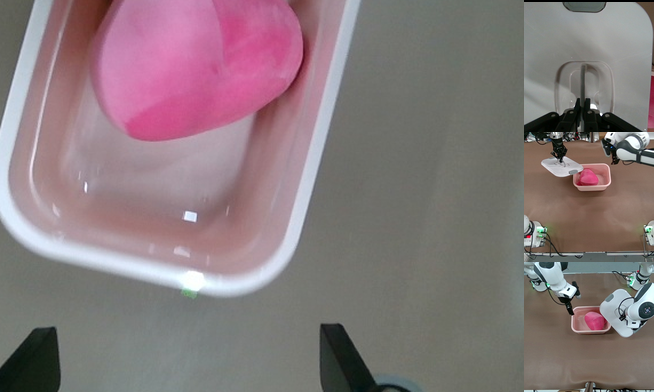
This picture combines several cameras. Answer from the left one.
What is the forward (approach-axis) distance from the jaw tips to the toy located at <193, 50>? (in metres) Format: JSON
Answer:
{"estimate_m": 0.195}
